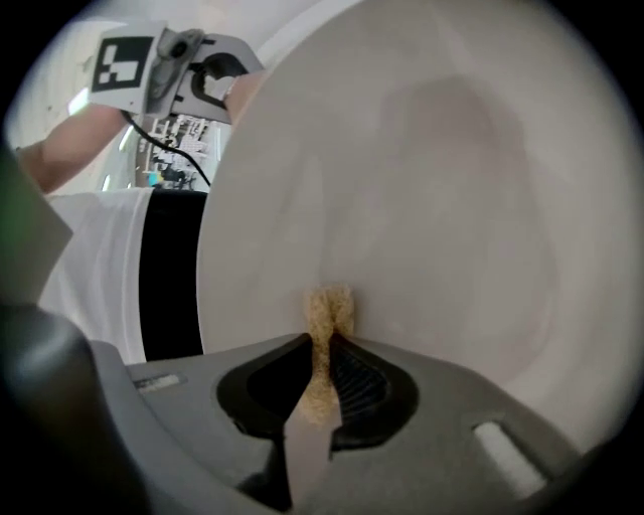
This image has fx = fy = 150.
What's the range from the camera to pixel x=409, y=185?
Answer:
Looks like 8.4 cm.
Say the depth of pixel x=359, y=320.
Answer:
I'd say 10.9 cm.
Distance between pixel x=357, y=308 and pixel x=409, y=185 please
Answer:
About 9.4 cm apart.
Estimate, in the real 3D scene, the distance from pixel x=436, y=178 to pixel x=384, y=336.
Answer:
About 10.7 cm apart.
